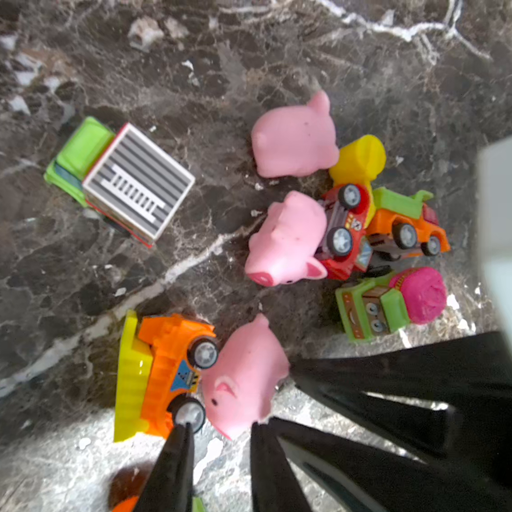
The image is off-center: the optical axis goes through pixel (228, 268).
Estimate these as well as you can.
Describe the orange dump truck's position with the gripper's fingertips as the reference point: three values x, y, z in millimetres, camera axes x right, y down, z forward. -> -25, -12, 20
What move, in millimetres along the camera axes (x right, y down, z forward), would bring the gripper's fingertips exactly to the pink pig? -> 9, -5, 34
